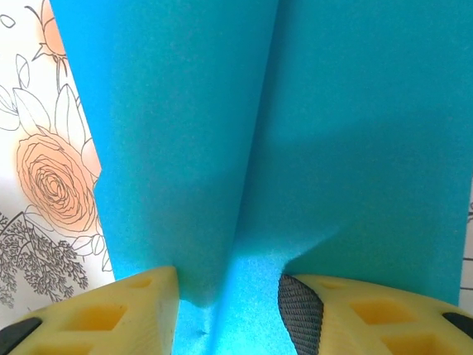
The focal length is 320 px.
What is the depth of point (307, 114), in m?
0.07
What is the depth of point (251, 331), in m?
0.09
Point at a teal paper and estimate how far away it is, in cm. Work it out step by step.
Pixel: (355, 180)
Edge pixels: (99, 156), (472, 156)
Size in pixels = 472 - 99 = 373 px
Actual size ≈ 8.6 cm
Depth = focal length × actual size / size in pixels = 320 × 8.6 / 373 = 7.4 cm
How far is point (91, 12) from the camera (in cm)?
7.3
